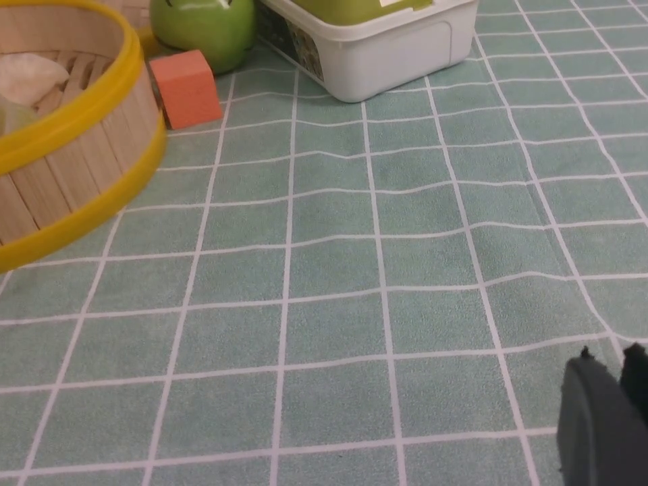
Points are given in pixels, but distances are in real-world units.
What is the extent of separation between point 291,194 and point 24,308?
0.148 m

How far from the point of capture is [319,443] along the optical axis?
237 mm

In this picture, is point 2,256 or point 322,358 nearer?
point 322,358

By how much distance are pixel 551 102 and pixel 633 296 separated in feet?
0.582

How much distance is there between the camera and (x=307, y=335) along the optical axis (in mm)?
278

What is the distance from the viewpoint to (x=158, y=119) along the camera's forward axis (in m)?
0.399

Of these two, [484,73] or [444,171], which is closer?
[444,171]

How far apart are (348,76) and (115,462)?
0.271m

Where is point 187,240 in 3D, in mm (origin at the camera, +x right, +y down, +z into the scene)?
(-73, -1, 337)

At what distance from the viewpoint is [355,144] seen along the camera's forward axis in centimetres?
38.9

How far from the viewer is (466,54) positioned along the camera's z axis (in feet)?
1.462

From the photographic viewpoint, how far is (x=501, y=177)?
13.77 inches

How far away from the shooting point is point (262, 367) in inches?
10.55

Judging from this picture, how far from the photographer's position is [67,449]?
0.818 feet

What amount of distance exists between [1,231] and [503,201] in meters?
0.261

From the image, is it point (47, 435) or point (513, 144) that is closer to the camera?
point (47, 435)

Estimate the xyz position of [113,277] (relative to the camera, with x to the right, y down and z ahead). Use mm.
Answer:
(-107, 17, 321)

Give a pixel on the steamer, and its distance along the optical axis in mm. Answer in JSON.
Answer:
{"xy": [39, 190], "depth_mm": 322}
